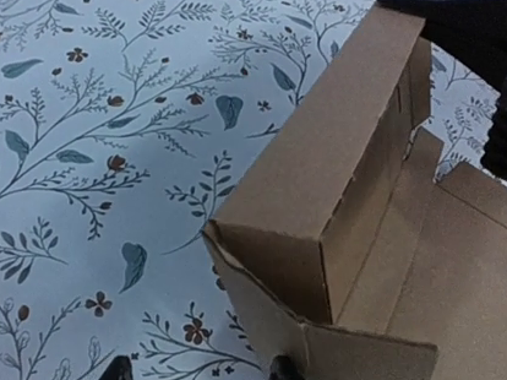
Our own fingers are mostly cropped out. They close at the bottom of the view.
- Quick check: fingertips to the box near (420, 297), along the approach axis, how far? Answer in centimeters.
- Looking down the gripper's axis, the fingertips are behind the box near (420, 297) by 9.7 centimeters.
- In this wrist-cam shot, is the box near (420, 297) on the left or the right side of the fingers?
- To center on the box near (420, 297), the arm must translate right.
